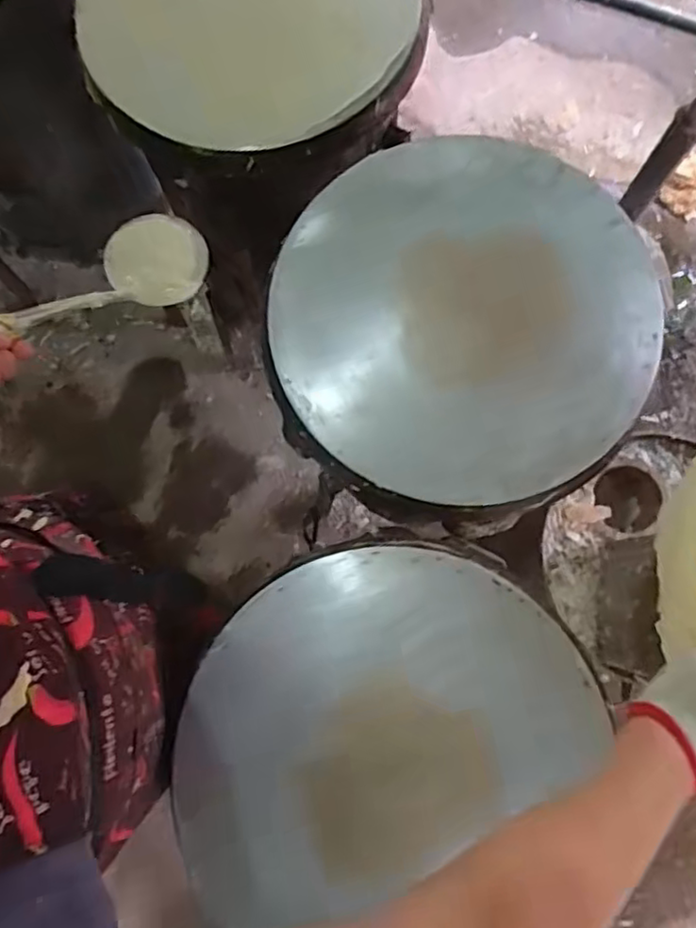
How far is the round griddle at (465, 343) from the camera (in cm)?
65.8
